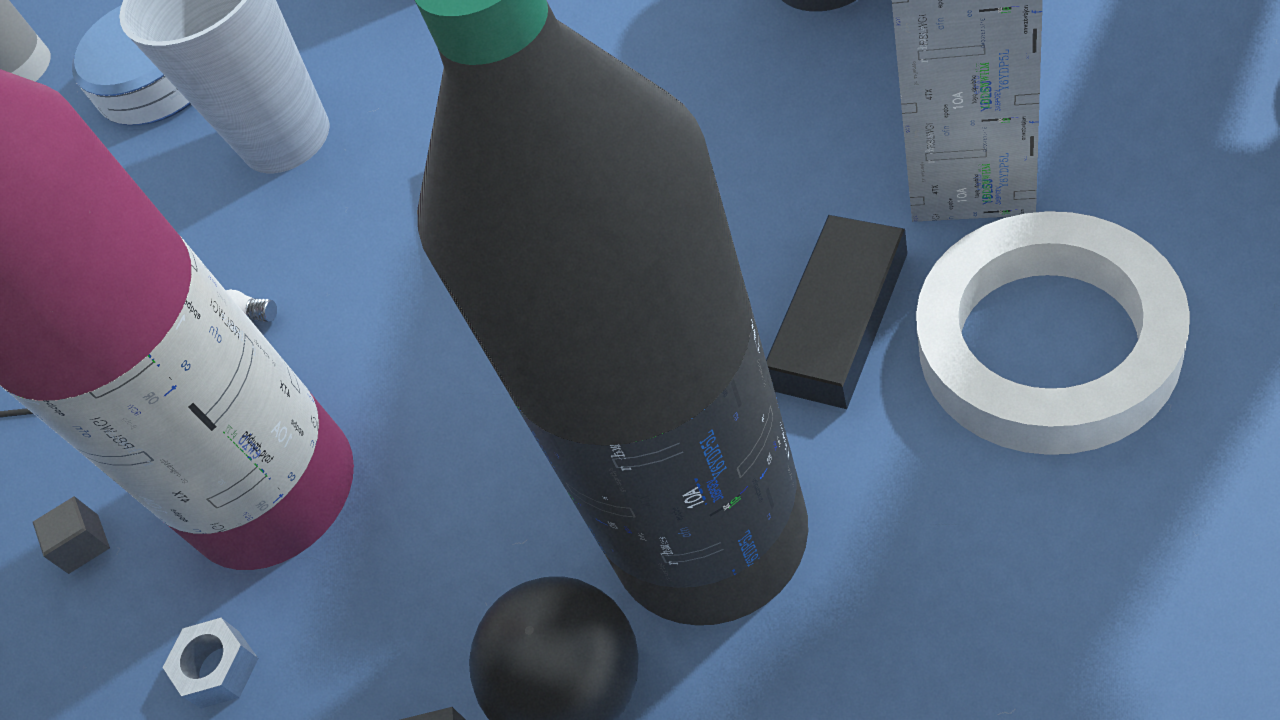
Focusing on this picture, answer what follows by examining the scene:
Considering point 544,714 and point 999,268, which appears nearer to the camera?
point 544,714

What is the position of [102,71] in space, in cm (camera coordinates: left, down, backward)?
(32.7, -17.6, -78.9)

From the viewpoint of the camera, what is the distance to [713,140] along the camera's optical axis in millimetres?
691

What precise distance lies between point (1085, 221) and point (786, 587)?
8.35 inches

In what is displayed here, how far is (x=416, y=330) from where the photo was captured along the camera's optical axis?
66.6cm

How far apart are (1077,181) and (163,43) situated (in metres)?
0.460

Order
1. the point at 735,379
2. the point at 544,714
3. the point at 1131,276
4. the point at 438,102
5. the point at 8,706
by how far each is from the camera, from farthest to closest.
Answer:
the point at 8,706, the point at 1131,276, the point at 544,714, the point at 735,379, the point at 438,102

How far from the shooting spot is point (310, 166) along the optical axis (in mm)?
752

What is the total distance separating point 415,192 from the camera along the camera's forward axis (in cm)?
72.1

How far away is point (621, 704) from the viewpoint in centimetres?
49.8

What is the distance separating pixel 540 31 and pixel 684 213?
66 mm

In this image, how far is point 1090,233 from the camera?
22.66 inches

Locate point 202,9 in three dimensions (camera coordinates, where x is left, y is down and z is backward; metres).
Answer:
(0.245, -0.196, -0.726)

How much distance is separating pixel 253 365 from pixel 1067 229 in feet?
1.180

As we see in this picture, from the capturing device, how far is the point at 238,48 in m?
0.674

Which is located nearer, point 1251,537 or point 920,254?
point 1251,537

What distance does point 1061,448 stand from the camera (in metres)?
0.543
